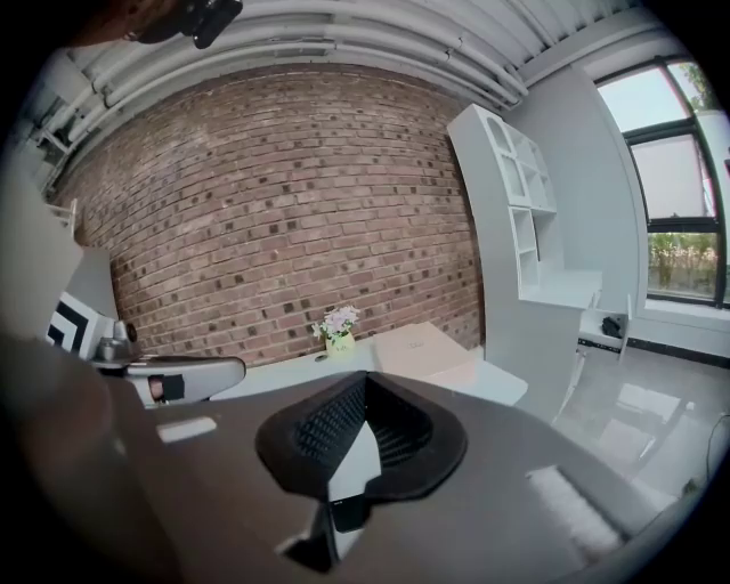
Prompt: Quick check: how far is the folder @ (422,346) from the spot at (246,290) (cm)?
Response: 72.1 cm

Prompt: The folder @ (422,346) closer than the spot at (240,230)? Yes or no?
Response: yes

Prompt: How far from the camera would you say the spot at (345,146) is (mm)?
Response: 716 mm

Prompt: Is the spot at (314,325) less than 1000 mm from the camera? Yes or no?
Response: yes

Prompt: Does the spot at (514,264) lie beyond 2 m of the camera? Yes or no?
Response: no

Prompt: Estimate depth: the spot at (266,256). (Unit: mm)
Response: 662 mm

